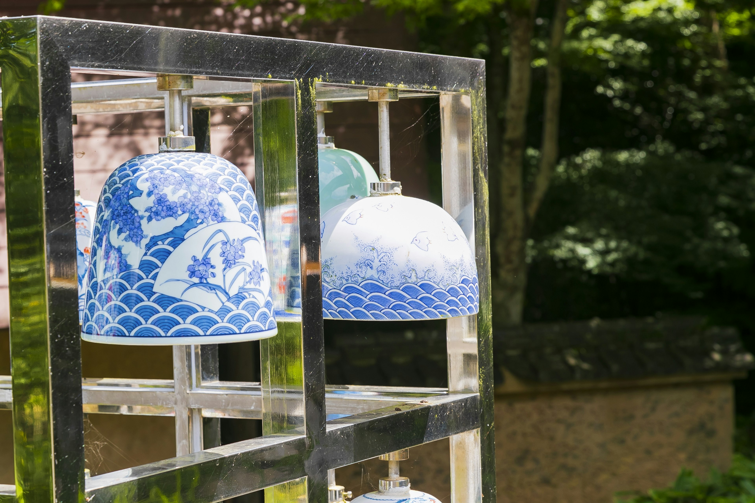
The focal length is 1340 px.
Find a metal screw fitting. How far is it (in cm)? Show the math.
Pixel: (175, 112)
Opposite edges: (174, 74), (177, 151)
Span in pixels = sqrt((177 - 174)^2 + (151 - 74)^2) = 77 px
Actual span: about 9.4 cm
Depth = focal length * actual span / span in pixels = 1340 * 9.4 / 77 = 163.6 cm
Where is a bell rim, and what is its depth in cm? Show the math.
Pixel: (177, 340)
Opposite edges: (82, 339), (277, 332)
Span in pixels = sqrt((277 - 82)^2 + (339 - 332)^2) = 195 px
Actual span: about 22.7 cm
Depth = focal length * actual span / span in pixels = 1340 * 22.7 / 195 = 156.0 cm
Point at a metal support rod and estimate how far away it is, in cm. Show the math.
Pixel: (384, 139)
Opposite edges: (382, 100), (385, 181)
Span in pixels = sqrt((385 - 382)^2 + (181 - 100)^2) = 81 px
Actual span: about 11.3 cm
Depth = focal length * actual span / span in pixels = 1340 * 11.3 / 81 = 186.9 cm
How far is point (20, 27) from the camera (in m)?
1.435
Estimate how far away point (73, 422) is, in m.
1.445
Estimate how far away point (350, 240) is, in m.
1.788
